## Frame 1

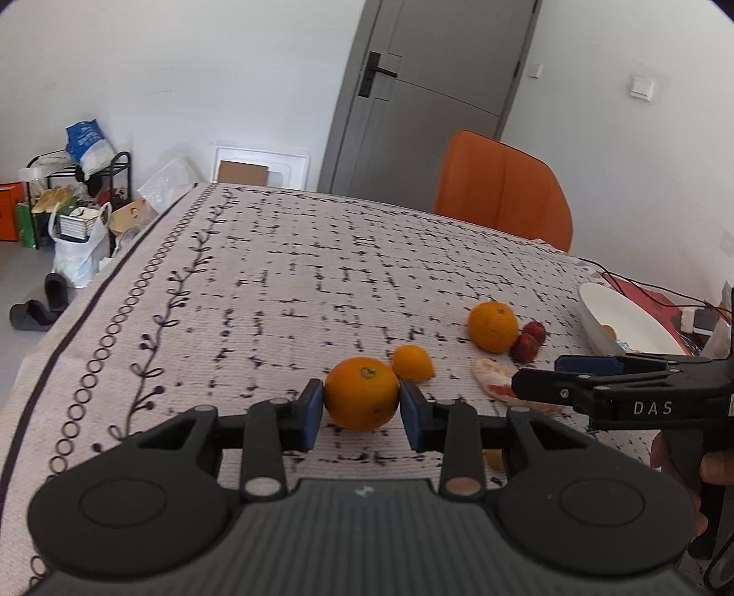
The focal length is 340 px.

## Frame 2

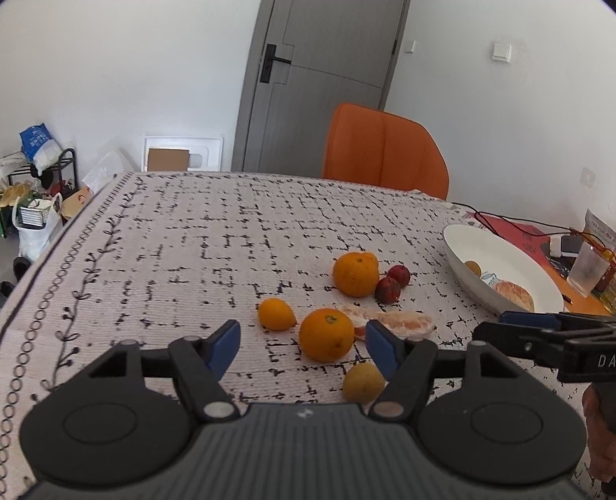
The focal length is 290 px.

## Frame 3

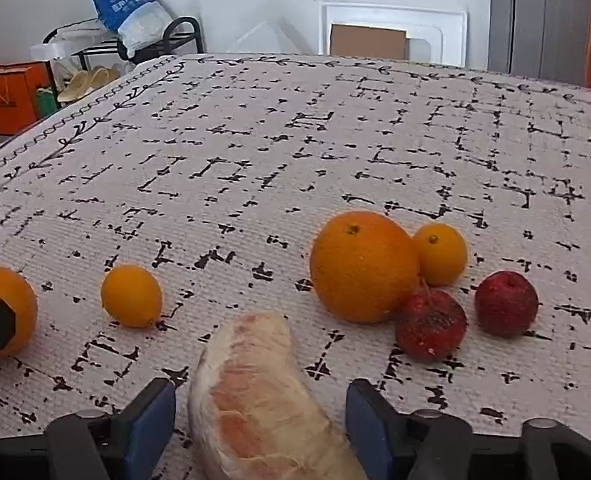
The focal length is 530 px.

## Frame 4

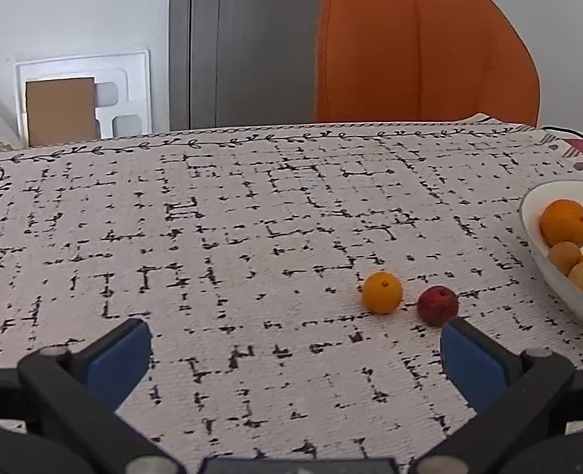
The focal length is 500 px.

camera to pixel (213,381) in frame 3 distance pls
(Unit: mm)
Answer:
132
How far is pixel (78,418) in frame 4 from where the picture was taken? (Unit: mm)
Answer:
71
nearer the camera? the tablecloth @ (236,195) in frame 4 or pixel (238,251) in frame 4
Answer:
pixel (238,251) in frame 4
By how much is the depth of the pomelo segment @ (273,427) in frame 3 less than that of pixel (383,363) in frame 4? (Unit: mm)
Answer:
141
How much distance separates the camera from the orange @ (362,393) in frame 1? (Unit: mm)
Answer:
145
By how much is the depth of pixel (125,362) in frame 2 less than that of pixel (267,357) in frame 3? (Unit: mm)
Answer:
61
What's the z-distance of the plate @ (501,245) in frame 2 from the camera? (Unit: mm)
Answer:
390
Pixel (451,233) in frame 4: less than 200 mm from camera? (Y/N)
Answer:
N
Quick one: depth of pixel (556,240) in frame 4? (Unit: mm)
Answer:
336
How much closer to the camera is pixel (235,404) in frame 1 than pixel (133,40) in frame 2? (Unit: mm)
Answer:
871
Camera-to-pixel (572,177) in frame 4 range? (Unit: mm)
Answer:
476
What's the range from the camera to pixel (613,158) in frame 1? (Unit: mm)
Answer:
917
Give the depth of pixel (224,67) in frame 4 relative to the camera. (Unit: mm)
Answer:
1632
